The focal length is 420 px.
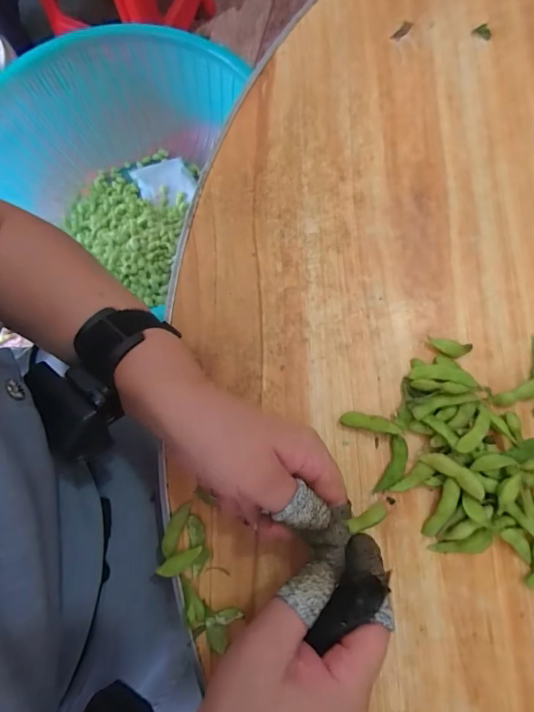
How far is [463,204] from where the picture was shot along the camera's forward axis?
350 millimetres

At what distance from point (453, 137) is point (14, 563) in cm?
43.5

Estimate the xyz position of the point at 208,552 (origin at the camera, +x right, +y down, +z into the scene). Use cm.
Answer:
(-4.0, 13.9, 29.5)

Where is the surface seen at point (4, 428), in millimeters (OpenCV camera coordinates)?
(-129, 36, 214)

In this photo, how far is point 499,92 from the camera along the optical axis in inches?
14.82

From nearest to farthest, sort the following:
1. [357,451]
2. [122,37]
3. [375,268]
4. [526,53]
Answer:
1. [357,451]
2. [375,268]
3. [526,53]
4. [122,37]

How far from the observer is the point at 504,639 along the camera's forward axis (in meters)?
0.275

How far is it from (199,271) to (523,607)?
343 mm

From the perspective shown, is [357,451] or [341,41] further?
[341,41]

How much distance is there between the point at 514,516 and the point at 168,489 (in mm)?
247

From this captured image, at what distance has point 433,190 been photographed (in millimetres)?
355

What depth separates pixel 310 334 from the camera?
1.090 ft

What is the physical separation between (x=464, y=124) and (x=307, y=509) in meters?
0.352

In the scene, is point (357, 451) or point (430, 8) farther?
point (430, 8)

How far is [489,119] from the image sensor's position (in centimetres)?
36.9

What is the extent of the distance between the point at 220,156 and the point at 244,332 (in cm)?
15.6

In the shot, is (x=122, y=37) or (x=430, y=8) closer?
(x=430, y=8)

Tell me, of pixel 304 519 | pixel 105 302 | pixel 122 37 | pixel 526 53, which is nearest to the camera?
pixel 304 519

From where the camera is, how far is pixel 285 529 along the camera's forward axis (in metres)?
0.246

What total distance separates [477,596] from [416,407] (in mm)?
137

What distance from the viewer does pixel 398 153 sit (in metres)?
0.366

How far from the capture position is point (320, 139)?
1.214ft

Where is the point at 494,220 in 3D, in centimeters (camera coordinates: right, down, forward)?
(19.0, -11.3, 34.6)
